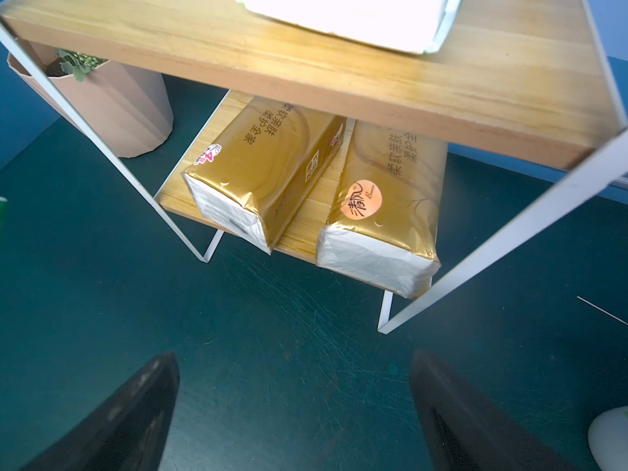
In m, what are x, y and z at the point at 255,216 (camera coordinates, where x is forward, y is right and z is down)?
(0.194, -0.045, -0.014)

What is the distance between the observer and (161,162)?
49.7cm

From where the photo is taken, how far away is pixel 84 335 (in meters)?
0.354

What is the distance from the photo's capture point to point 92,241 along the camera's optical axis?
41.6 centimetres

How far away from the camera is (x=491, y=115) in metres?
0.100

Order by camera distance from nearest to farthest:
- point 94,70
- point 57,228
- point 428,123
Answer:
1. point 428,123
2. point 94,70
3. point 57,228

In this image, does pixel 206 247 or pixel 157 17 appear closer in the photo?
pixel 157 17

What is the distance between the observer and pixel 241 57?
0.110 metres

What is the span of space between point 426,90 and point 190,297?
39.4 centimetres

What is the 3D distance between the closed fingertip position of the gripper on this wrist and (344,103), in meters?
0.100

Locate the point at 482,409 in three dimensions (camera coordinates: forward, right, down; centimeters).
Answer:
(7.3, 4.2, 4.1)

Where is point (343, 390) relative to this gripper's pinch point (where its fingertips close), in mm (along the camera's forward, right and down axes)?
(258, 45, 139)

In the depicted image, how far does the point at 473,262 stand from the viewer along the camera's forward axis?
0.167 meters

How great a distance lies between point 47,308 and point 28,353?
0.190ft

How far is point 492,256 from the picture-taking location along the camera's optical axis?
0.512 feet

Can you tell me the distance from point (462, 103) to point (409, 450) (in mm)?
369

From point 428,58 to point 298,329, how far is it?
0.340 metres

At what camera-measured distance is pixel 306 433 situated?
0.331m

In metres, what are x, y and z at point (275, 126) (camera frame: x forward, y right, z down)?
(0.222, -0.034, -0.088)

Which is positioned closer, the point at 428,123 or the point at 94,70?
the point at 428,123

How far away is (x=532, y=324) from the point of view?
0.409 metres

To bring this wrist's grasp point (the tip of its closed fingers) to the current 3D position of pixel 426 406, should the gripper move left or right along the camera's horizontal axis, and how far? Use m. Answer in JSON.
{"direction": "right", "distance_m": 0.046}

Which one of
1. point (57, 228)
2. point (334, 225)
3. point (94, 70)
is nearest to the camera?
point (334, 225)

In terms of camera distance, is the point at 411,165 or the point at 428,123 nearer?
the point at 428,123

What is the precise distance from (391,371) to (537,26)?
1.156 feet

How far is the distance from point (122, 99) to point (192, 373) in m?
0.399

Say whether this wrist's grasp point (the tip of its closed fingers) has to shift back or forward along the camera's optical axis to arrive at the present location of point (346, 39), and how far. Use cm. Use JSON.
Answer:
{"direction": "forward", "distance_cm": 2.1}
